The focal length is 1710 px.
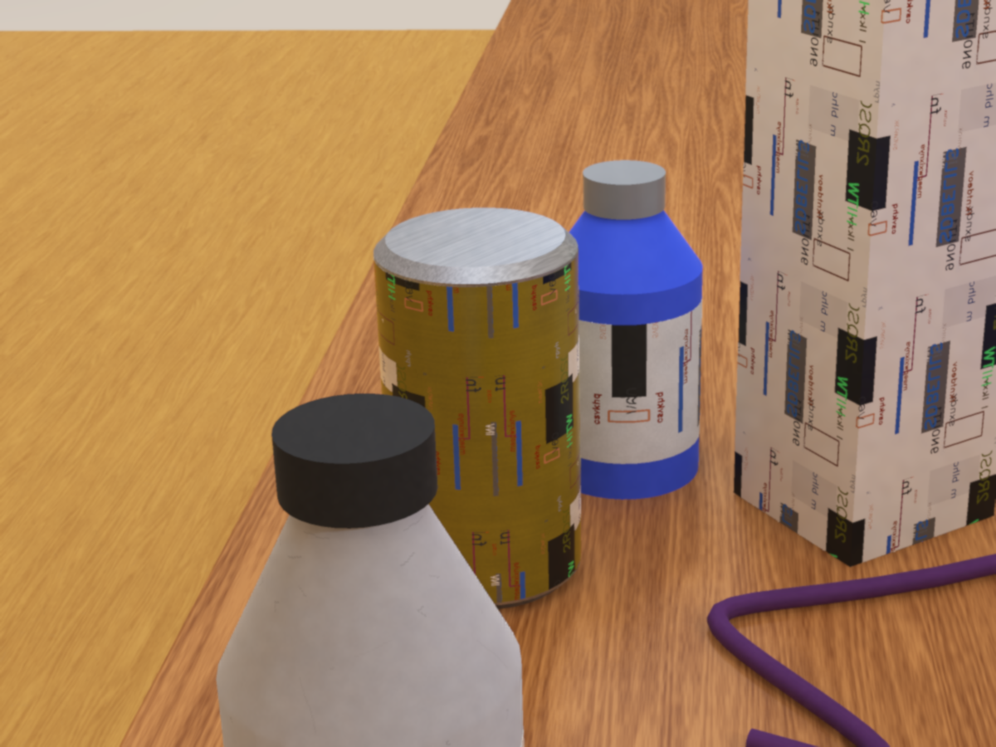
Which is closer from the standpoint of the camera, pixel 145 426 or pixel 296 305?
pixel 145 426

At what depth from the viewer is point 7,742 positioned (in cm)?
182.9

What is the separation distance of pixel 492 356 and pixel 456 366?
12 millimetres

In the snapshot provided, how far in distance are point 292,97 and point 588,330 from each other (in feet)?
12.441

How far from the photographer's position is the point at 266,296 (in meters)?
3.028

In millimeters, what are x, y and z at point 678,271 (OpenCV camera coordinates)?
(65, -37, 617)

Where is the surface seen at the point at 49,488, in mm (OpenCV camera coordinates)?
(-620, 159, 2371)

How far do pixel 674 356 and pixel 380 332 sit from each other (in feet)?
0.410

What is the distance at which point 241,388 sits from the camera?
2664 mm

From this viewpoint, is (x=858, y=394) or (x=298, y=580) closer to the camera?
(x=298, y=580)

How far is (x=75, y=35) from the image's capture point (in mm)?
5052

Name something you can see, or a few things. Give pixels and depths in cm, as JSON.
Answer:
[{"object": "bottle", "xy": [636, 336], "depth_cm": 61.6}]

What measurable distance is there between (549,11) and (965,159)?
0.935 metres

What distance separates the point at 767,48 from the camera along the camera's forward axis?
0.567 m

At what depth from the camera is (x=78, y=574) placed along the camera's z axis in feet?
7.056

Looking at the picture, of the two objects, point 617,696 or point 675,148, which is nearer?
point 617,696

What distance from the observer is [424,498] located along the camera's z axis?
0.313m

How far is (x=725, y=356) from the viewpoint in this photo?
30.09 inches
